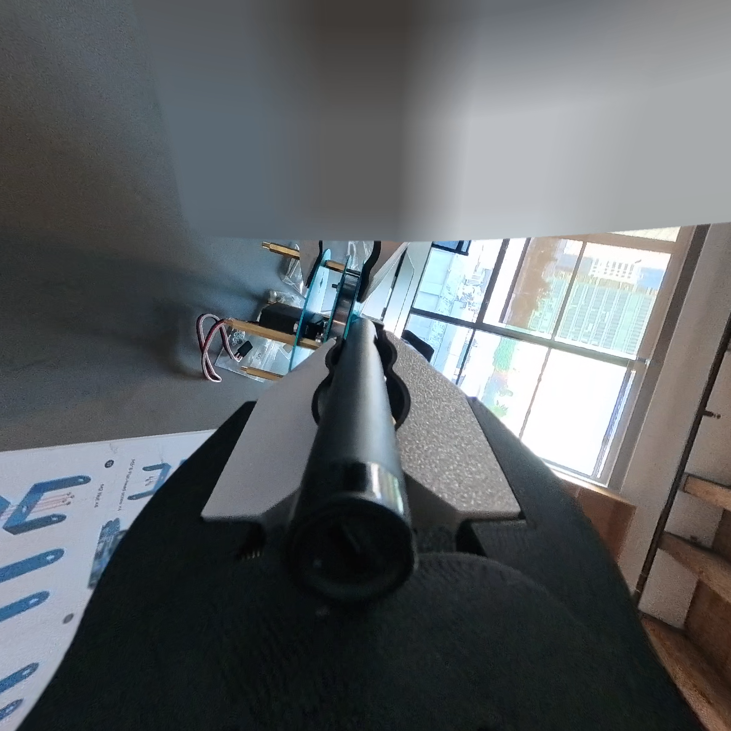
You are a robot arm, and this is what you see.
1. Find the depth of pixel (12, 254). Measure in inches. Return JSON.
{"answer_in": 5.2}
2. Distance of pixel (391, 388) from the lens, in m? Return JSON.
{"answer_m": 0.108}
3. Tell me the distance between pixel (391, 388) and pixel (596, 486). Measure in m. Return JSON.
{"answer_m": 3.514}
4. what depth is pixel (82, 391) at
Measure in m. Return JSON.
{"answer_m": 0.171}
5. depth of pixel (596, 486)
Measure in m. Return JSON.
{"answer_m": 2.745}
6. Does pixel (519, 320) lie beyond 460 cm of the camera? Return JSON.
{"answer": false}
